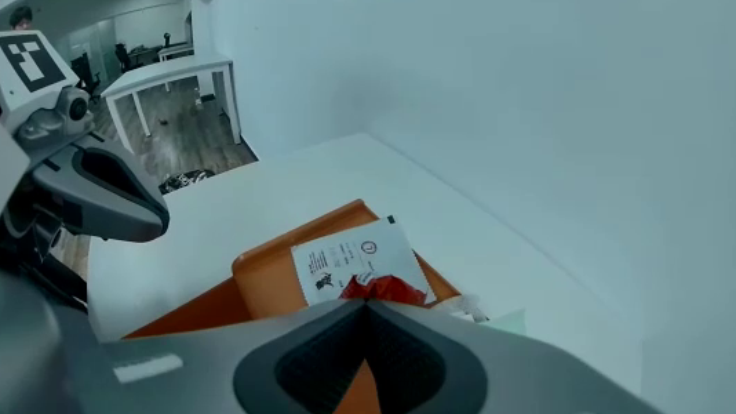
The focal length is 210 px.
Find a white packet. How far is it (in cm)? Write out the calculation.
Location: (345, 260)
Opposite edges: (303, 292), (415, 256)
Apparent size = sqrt((415 - 303)^2 + (292 - 256)^2) = 118 px
True size ≈ 9.4 cm
Depth = focal length * true size / apparent size = 210 * 9.4 / 118 = 16.7 cm
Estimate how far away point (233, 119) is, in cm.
162.2
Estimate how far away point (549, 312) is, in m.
0.228
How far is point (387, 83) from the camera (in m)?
0.434
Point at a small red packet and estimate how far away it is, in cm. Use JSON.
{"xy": [379, 291], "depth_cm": 11.3}
